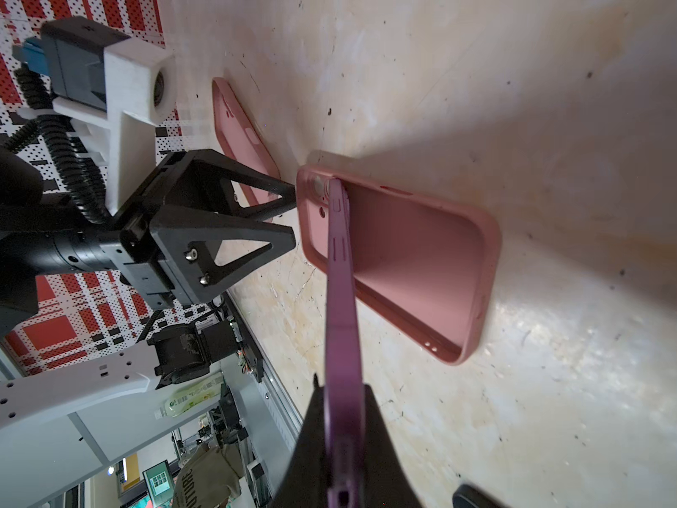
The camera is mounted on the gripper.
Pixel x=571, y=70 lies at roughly 8.0 centimetres from the camera.
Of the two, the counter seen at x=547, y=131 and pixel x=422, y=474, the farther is pixel x=422, y=474.
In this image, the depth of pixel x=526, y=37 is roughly 8.6 centimetres.
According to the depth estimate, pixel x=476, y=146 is 10.8 centimetres from the camera.
